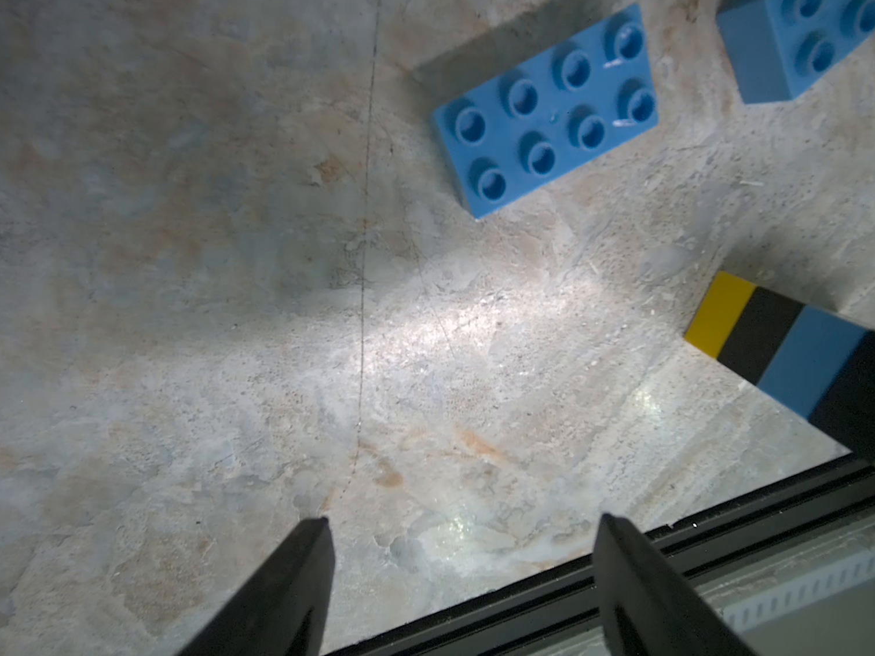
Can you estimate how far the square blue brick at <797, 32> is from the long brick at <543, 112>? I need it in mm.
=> 82 mm.
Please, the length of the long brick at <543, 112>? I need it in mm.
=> 64 mm.
